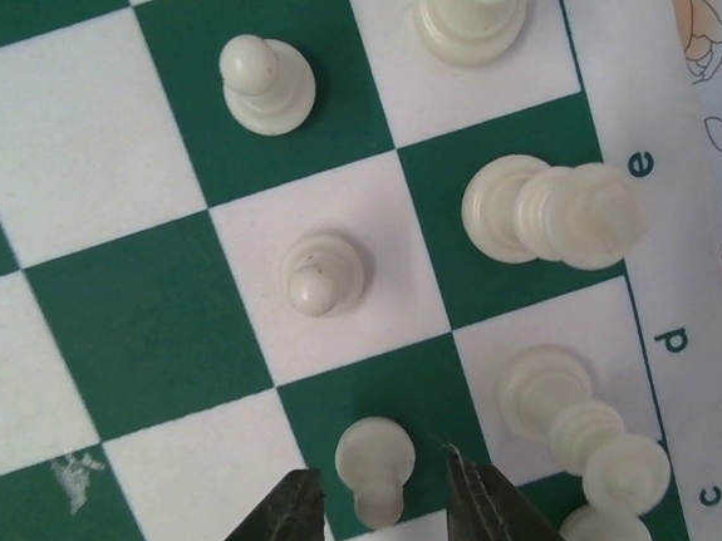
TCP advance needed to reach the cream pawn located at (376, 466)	0.009 m
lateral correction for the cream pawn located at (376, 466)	left by 0.004 m
